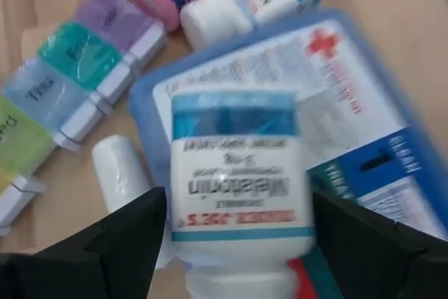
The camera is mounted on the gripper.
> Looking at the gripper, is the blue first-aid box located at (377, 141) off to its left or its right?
right
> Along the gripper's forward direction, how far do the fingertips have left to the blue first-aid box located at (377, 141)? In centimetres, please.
2.9
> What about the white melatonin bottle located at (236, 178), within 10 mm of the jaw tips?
no
